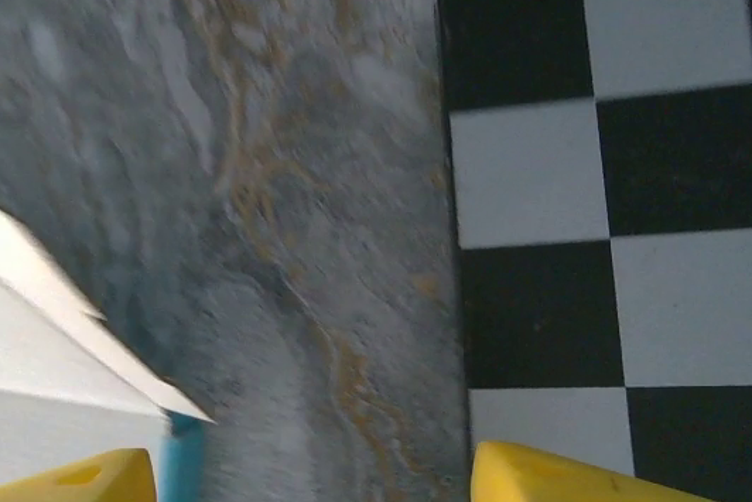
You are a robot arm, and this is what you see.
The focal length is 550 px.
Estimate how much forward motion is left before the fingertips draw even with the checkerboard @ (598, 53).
9.6 cm

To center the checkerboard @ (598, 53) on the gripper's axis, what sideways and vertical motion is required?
8.2 cm right, then 5.9 cm up

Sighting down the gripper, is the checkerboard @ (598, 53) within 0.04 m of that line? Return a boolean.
false

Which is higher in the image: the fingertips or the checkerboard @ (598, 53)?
the checkerboard @ (598, 53)

